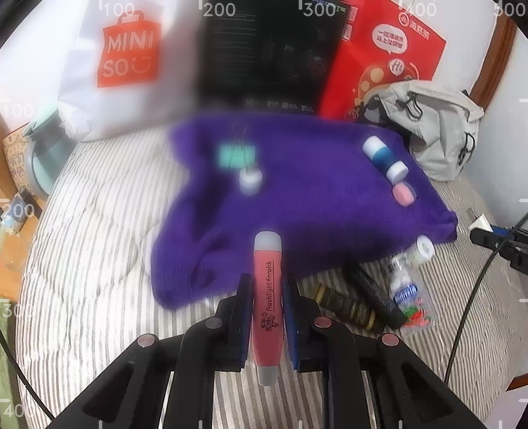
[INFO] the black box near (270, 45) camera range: 10.4 inches
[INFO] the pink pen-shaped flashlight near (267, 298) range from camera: 4.3 inches
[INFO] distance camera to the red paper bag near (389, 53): 9.9 inches
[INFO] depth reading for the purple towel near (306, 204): 9.4 inches
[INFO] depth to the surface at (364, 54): 10.3 inches
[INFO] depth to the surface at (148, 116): 10.7 inches
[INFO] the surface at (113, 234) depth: 7.4 inches
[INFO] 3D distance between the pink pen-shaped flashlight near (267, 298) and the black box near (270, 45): 13.3 inches
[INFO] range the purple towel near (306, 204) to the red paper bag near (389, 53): 12.2 inches
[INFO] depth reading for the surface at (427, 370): 1.7 inches
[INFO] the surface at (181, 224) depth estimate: 6.3 inches
